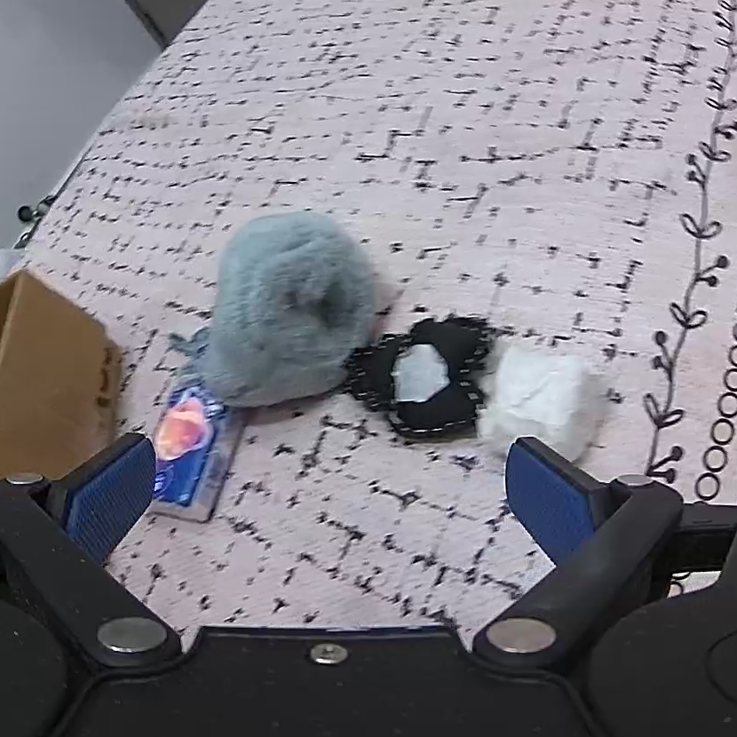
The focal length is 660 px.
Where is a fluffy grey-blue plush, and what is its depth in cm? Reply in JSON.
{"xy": [291, 313], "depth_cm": 29.6}
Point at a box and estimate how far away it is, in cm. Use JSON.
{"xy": [10, 386], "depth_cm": 33.3}
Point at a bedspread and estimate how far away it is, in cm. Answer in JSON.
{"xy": [577, 114], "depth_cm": 34.2}
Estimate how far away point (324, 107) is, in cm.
48.9
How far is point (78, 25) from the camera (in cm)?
159.4
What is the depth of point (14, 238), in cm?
152.5
